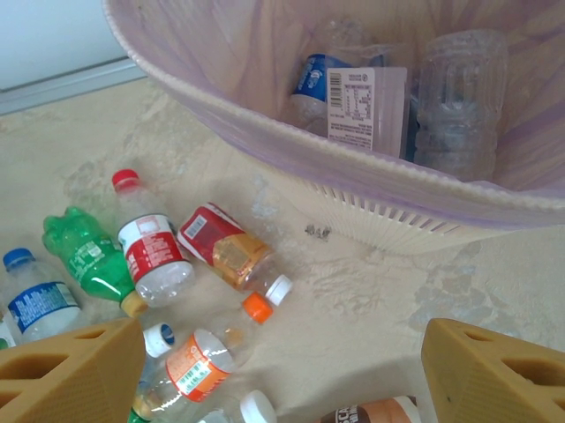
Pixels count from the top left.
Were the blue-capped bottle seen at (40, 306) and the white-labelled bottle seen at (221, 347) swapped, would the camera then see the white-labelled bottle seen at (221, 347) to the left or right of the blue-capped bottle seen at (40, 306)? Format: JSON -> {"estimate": "left"}
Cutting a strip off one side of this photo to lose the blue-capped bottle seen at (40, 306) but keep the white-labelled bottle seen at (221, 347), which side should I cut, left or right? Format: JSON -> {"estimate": "left"}
